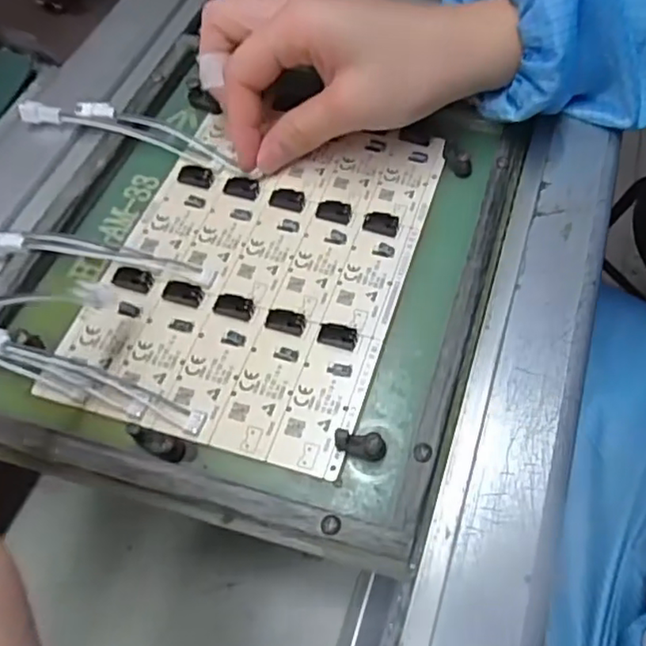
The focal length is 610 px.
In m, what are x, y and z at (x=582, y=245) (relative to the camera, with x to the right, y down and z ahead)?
(0.126, -0.038, 0.280)

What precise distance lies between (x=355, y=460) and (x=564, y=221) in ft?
0.505

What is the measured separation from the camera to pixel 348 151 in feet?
1.073

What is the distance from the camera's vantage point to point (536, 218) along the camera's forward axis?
0.947 feet

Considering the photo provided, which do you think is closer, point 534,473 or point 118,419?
point 534,473

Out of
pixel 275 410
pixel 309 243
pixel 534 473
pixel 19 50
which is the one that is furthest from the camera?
pixel 19 50

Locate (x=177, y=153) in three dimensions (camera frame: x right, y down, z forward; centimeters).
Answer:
(-7.2, -8.6, 32.7)

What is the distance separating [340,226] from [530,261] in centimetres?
9.4

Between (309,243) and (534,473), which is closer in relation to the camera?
(534,473)

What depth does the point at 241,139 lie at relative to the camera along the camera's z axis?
1.008 feet

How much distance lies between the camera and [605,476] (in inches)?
16.57

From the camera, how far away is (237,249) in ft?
0.984

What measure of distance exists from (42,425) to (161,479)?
0.173 feet

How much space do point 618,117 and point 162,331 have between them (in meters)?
0.252

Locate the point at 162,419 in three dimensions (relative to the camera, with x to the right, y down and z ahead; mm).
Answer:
(-63, 39, 259)

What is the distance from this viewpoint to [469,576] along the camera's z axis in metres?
0.212

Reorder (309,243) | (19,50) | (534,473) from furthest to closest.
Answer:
(19,50)
(309,243)
(534,473)

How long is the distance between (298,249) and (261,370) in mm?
65

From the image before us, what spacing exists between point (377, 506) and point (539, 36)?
21.5 centimetres

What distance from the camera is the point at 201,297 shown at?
11.22 inches

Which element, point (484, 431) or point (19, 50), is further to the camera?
point (19, 50)

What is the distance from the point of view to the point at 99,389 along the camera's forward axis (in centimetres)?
26.2

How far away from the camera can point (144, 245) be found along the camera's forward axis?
0.999ft
